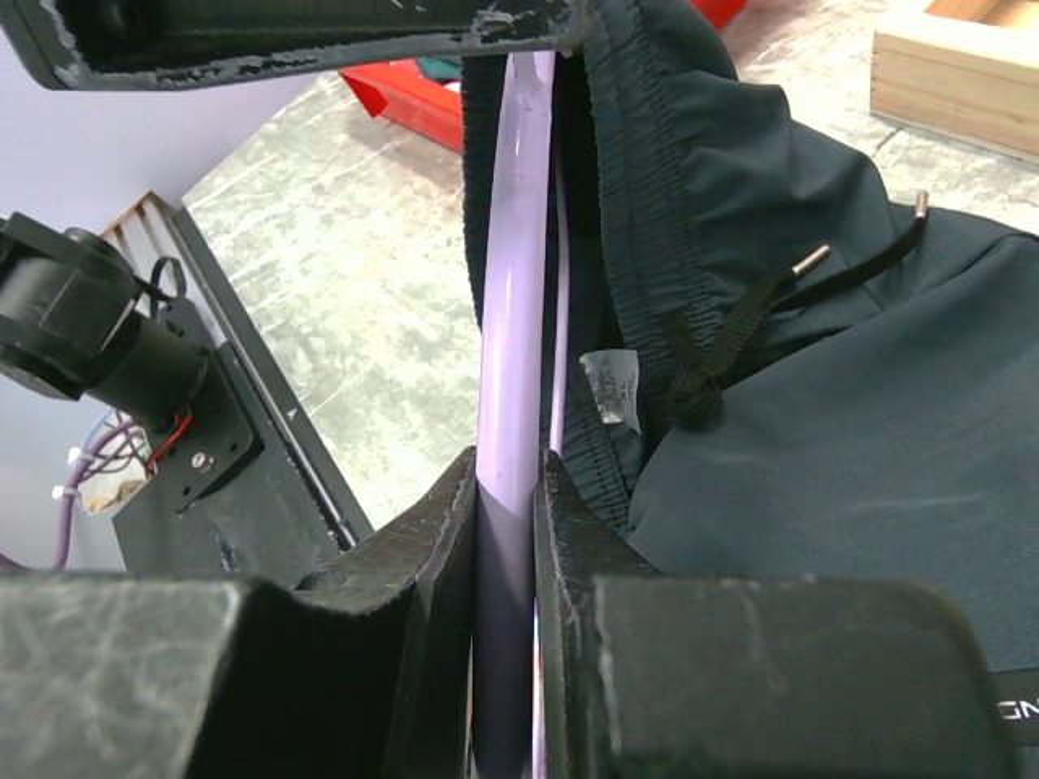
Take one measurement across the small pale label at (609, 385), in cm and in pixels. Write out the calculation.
Real size ≈ 3.0 cm
Edges: (609, 351), (611, 422)
Apparent size = √((611 − 609)² + (422 − 351)²) = 71 px
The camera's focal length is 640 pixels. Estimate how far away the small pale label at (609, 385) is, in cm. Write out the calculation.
Distance = focal length × real size / apparent size = 640 × 3.0 / 71 = 27.0 cm
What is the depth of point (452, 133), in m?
0.449
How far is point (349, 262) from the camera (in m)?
0.464
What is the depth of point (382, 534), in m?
0.094
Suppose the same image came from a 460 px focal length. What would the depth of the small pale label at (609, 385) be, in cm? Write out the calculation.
Distance = focal length × real size / apparent size = 460 × 3.0 / 71 = 19.4 cm
